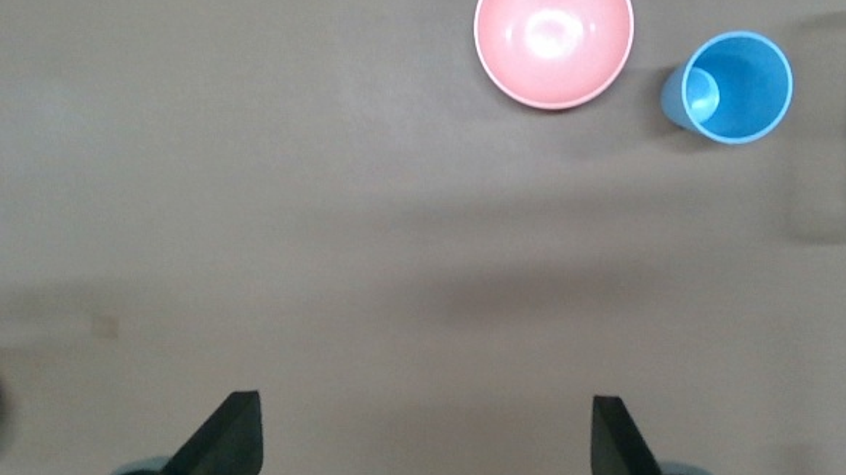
Is the blue cup at (734, 89) less than 0.77 m from the gripper's fingertips?
Yes

I'm aiming for the pink bowl at (554, 26): left or right from here?
right

if the hand moves 0.2 m straight ahead, does it still fall short of the pink bowl at (554, 26)
Yes

which way in the cam pic up or down so the jaws face the pink bowl at (554, 26)
up

